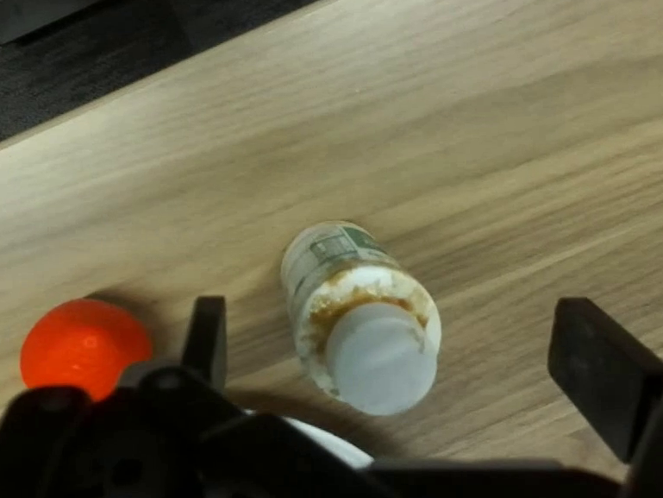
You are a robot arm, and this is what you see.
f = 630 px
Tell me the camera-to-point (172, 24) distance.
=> Point (172, 24) sits about 120.1 cm away.
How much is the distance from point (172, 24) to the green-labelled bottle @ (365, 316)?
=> I'd say 118.0 cm.
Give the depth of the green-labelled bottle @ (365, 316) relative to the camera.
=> Somewhere near 16.0 cm.
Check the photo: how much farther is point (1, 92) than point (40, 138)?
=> 96.5 cm behind.
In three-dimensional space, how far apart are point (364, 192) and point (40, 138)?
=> The distance is about 12.3 cm.
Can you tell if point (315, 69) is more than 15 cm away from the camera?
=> yes
